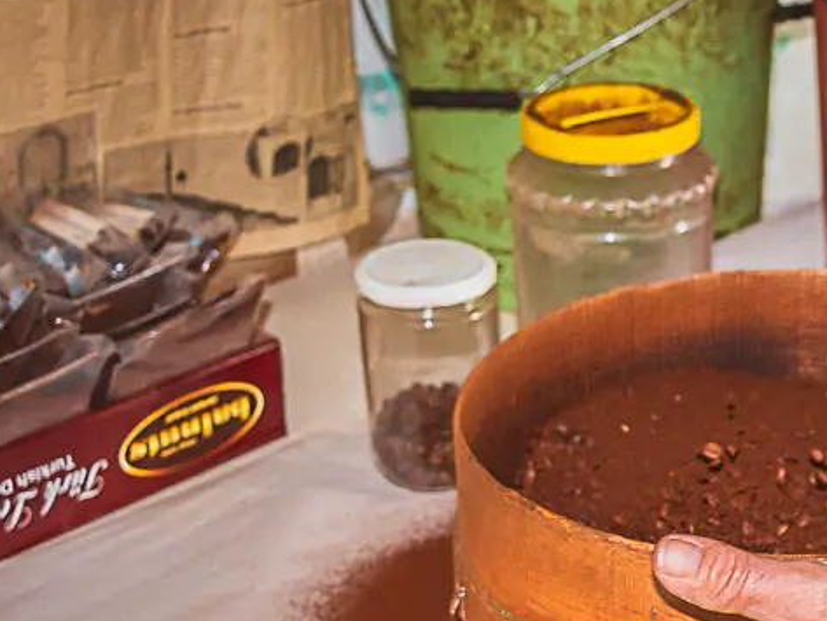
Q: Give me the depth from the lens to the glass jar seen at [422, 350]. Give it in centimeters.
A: around 144.8 centimeters
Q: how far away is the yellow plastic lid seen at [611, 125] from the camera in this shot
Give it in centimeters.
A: around 142.0 centimeters
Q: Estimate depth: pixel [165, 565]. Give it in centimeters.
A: around 133.6 centimeters
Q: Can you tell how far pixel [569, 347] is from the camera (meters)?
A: around 1.283 meters
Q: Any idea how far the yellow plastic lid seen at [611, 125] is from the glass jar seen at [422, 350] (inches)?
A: around 6.6 inches
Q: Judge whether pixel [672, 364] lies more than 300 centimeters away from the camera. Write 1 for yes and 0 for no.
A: 0
